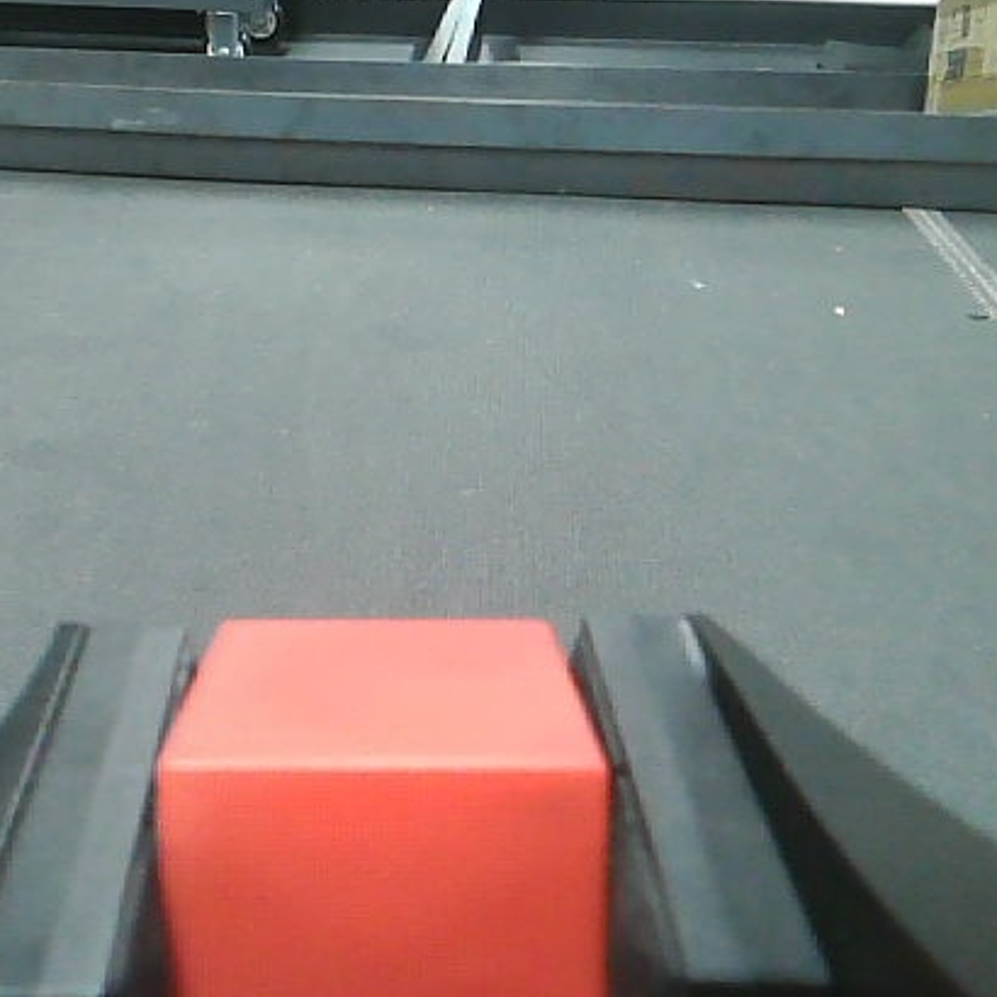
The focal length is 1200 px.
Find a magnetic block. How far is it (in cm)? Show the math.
Pixel: (387, 789)
Endpoints: (159, 808), (609, 808)
Size in the image = 609 - 159 = 450 px
Real size ~ 3.2 cm
Depth = focal length * real size / size in the image = 1200 * 3.2 / 450 = 8.5 cm
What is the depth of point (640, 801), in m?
0.083
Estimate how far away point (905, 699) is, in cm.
47.8
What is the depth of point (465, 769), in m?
0.086
